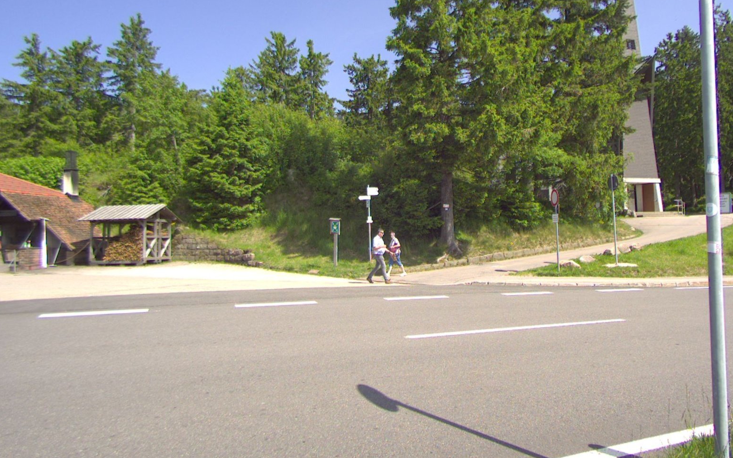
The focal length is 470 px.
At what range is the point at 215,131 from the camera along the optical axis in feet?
83.1

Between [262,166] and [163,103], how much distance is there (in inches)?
338

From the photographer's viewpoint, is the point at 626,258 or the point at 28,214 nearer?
the point at 626,258

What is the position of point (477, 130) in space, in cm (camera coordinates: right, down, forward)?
(408, -347, 1684)

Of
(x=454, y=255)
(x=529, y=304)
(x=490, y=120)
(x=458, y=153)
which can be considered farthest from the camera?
(x=454, y=255)

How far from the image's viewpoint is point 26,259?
23.7m

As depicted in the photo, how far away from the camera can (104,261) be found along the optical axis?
23.9m

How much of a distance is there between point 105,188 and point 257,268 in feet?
67.2

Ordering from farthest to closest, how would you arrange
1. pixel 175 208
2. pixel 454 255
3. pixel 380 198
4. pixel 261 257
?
pixel 175 208
pixel 380 198
pixel 261 257
pixel 454 255

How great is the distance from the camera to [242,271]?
63.4 ft

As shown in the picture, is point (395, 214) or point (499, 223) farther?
point (499, 223)

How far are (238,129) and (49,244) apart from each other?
11156mm

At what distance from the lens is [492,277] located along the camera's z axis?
14139 millimetres

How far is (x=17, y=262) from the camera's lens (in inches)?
934

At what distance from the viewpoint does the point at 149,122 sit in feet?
91.6

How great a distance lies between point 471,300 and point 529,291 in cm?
215

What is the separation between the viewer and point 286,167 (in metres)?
27.3

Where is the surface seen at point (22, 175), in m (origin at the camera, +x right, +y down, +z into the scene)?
(-25.86, -3.96, 36.44)

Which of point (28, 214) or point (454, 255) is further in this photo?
point (28, 214)

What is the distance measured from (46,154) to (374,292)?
3830cm

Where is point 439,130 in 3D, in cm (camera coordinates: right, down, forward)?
(279, -363, 1763)

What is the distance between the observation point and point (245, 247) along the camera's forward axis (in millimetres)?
23271

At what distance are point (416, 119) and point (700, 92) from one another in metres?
16.2
